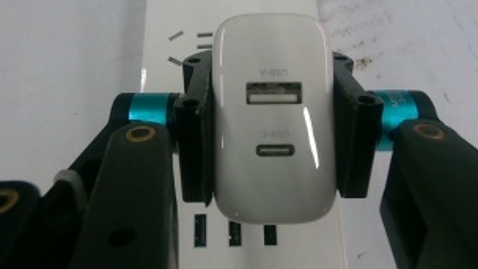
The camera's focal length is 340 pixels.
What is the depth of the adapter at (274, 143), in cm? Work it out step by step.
Real span ≈ 6.1 cm
Edges: (271, 14), (276, 221)
Apparent span = √((276 − 271)² + (221 − 14)²) = 207 px
Distance = focal length × real span / apparent span = 340 × 6.1 / 207 = 10.0 cm
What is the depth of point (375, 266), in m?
0.16
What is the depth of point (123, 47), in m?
0.20
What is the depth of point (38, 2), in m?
0.22
